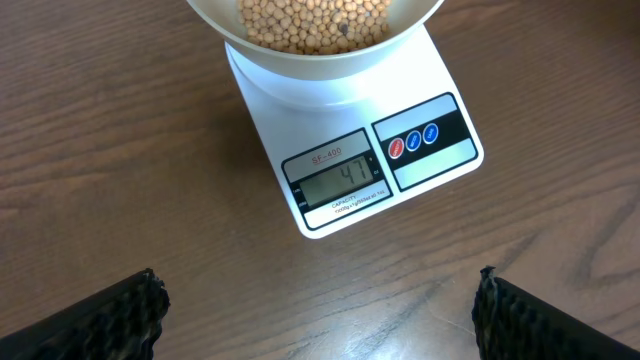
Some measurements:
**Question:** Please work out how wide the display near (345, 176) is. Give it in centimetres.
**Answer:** 2 cm.

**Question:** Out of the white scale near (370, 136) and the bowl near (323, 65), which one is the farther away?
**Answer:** The white scale.

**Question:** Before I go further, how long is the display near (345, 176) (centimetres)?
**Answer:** 5 cm.

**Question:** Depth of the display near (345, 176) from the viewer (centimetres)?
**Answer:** 24 cm.

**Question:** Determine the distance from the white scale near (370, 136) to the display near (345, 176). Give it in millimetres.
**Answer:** 35 mm.

